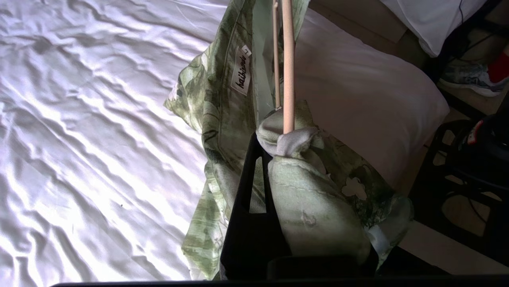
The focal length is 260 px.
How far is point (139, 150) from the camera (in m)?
0.46
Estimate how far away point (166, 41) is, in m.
0.56
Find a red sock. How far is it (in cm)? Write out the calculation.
Location: (499, 67)
Opposite edges: (498, 57), (498, 81)
Size in pixels = 81 - 57 = 24 px
True size: about 11.2 cm
Distance = focal length * true size / size in pixels = 260 * 11.2 / 24 = 121.3 cm
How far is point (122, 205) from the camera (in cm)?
42.9
